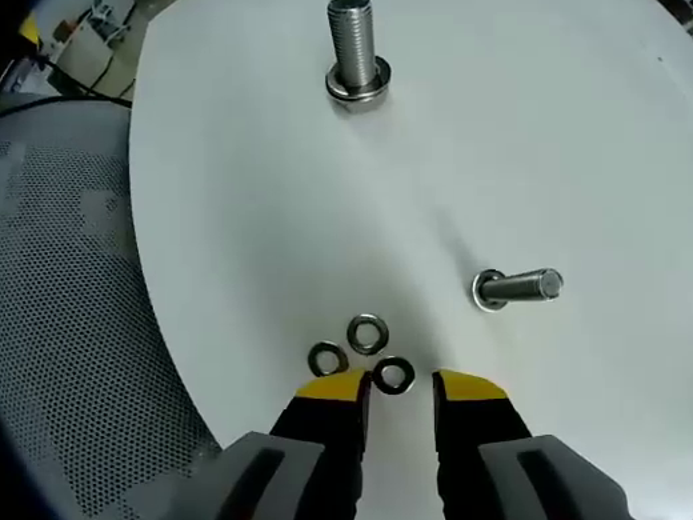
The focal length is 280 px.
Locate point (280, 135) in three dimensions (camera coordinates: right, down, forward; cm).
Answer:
(-4.1, -7.2, 15.2)

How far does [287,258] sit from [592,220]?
174 millimetres

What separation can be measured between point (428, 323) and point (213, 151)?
0.163m

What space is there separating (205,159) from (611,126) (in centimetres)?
28.9

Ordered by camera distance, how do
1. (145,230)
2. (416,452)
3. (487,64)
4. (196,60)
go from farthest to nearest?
(196,60), (145,230), (487,64), (416,452)

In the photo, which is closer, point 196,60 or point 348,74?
point 348,74

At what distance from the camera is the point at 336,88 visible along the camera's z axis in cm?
13.3

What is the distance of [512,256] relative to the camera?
12.3cm

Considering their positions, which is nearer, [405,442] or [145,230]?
[405,442]

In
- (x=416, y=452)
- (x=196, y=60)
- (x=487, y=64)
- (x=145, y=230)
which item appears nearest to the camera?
(x=416, y=452)

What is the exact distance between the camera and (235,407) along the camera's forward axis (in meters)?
0.134

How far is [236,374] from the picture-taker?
13.7 cm

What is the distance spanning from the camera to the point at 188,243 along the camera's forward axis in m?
0.152

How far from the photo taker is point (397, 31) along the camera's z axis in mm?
154

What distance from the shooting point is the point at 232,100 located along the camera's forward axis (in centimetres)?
16.4

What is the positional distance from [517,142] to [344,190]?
4.09 inches

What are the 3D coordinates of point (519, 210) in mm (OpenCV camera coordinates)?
(89, -26, 125)

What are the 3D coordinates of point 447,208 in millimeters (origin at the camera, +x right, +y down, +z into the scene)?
(49, -25, 131)

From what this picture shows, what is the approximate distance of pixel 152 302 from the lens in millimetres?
152

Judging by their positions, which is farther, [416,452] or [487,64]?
[487,64]

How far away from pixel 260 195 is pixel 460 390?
0.439 ft

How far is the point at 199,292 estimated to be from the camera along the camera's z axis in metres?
0.146

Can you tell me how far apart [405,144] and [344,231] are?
57 millimetres
